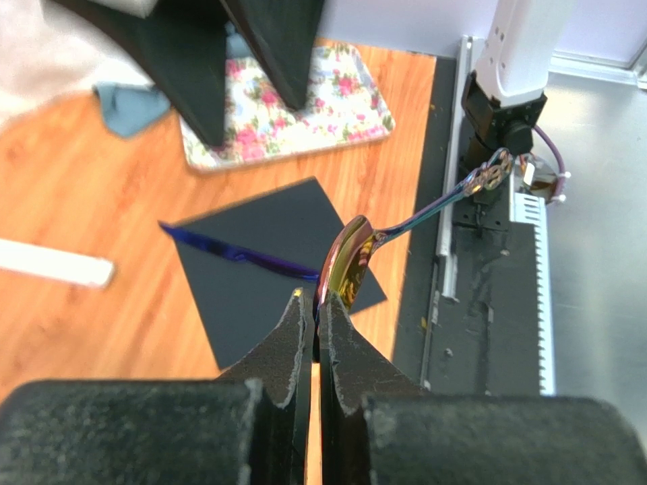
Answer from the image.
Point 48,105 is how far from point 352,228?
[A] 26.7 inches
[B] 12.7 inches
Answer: A
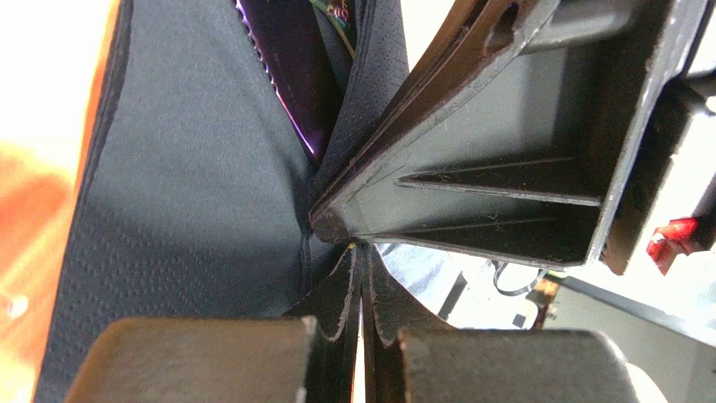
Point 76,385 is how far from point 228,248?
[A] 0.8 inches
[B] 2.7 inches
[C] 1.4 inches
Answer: B
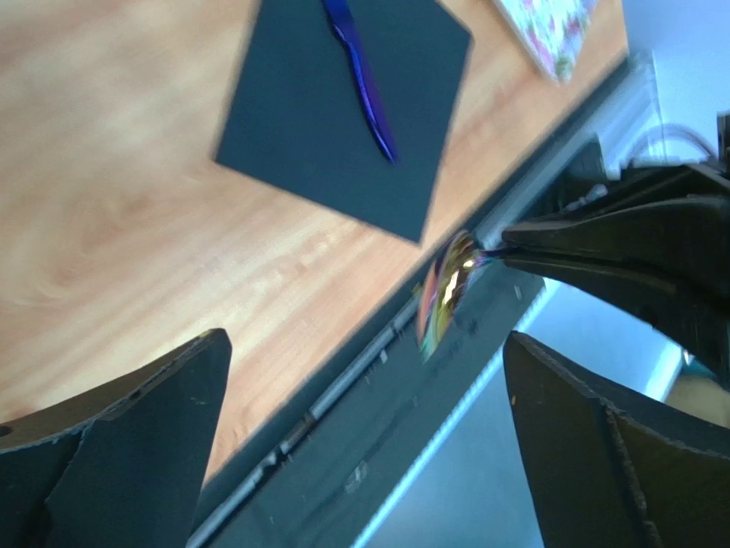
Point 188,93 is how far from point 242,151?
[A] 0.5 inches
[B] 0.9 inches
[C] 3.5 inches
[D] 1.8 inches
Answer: D
